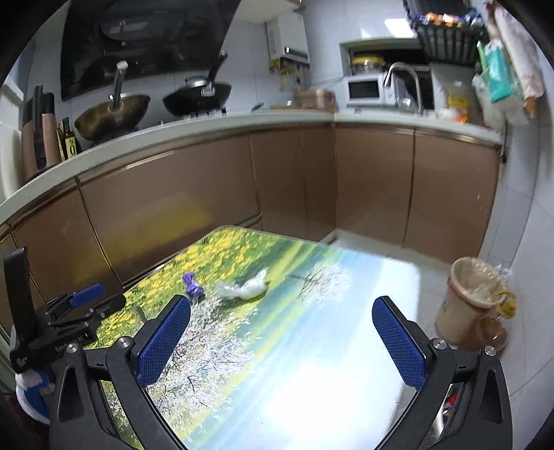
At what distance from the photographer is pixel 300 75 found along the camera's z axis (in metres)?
1.457

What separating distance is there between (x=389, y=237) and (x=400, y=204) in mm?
213

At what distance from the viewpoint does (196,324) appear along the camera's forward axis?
33.6 cm

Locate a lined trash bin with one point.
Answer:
(467, 305)

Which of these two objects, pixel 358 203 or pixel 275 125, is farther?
pixel 358 203

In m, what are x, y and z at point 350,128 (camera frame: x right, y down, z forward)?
(0.372, -0.571, 1.002)

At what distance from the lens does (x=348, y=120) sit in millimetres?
985

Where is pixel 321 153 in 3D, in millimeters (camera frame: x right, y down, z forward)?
(205, -423, 1030)

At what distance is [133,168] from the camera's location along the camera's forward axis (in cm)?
44.0

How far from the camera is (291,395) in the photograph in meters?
0.217

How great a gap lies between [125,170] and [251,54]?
52.07 inches

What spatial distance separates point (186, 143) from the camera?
0.531 meters

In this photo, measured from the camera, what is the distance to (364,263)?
17.19 inches

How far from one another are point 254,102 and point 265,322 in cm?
144.0

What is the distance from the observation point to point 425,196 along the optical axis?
87.3 cm

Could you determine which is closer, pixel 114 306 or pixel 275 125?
pixel 114 306

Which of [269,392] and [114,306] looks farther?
[269,392]

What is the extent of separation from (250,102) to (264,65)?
1.176 feet
